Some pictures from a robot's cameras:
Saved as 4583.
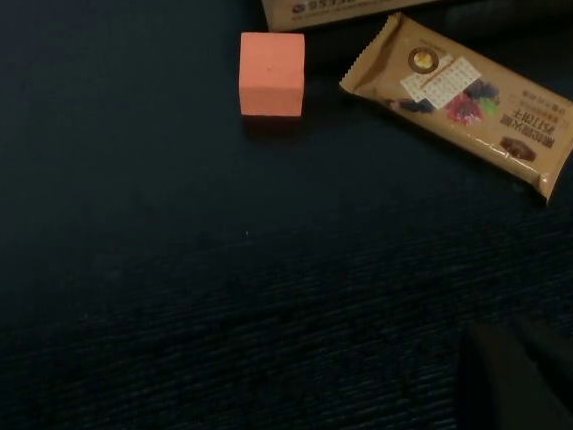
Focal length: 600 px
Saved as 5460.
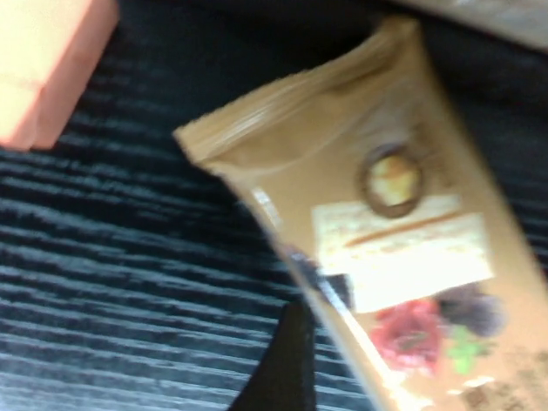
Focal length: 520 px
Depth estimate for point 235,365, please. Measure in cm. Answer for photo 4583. ~31.9 centimetres
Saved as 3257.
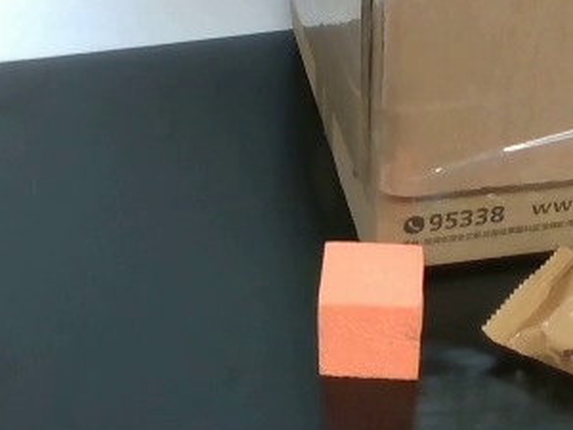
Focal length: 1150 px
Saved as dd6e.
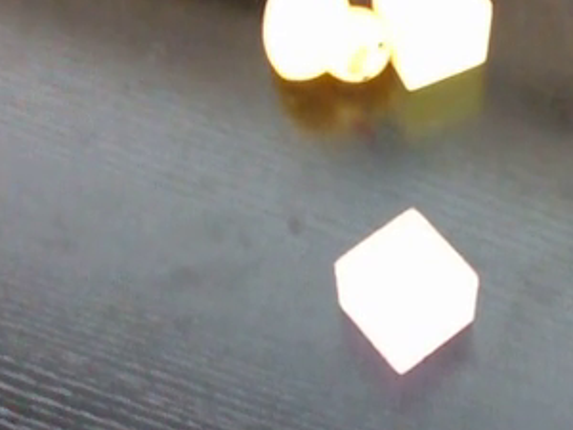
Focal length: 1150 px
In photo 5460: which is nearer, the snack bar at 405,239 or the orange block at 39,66 the orange block
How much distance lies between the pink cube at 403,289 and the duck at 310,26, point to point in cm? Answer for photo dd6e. ~12.1 centimetres
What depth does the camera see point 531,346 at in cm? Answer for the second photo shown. ~13.1 centimetres
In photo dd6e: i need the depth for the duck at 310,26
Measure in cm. ~45.7 centimetres
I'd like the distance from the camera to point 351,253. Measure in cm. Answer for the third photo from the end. ~12.0 centimetres
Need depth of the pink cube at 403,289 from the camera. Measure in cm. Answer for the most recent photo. ~39.4 centimetres
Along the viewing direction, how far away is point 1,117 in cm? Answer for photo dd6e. ~47.6 centimetres
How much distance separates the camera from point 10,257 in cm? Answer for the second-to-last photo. ~46.9 centimetres
